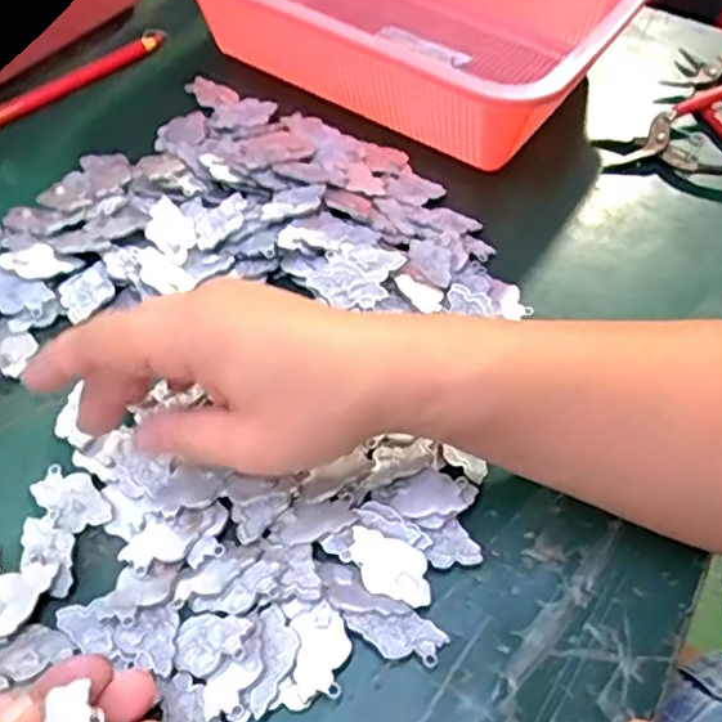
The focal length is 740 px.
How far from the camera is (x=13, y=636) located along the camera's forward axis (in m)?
0.279

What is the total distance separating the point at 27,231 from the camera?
15.42 inches

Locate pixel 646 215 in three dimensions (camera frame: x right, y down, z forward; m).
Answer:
(0.158, -0.080, 0.408)

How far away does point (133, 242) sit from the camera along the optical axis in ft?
1.255

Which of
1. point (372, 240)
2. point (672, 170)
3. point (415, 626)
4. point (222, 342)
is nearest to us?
point (222, 342)

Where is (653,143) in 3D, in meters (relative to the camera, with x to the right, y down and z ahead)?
(0.169, -0.125, 0.428)

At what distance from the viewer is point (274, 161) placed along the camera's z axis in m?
0.402

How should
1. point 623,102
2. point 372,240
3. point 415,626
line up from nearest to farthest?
point 415,626
point 372,240
point 623,102

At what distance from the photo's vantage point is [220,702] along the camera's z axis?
257 millimetres

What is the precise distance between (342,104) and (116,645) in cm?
32.0

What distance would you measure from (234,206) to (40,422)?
14.4cm

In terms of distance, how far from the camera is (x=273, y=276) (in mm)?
381

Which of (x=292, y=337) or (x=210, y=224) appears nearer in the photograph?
(x=292, y=337)

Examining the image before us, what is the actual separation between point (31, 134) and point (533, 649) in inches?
15.89

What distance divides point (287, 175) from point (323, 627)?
0.235 meters

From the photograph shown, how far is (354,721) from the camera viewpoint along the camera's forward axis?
0.264 meters

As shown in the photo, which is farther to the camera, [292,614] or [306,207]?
[306,207]

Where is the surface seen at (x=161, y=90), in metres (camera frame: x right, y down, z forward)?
(-0.124, -0.168, 0.474)

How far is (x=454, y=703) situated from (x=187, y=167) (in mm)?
297

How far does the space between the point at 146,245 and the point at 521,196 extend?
0.207 m

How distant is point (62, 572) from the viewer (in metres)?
0.292

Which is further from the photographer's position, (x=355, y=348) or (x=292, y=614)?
(x=292, y=614)

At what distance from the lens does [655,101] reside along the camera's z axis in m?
0.477
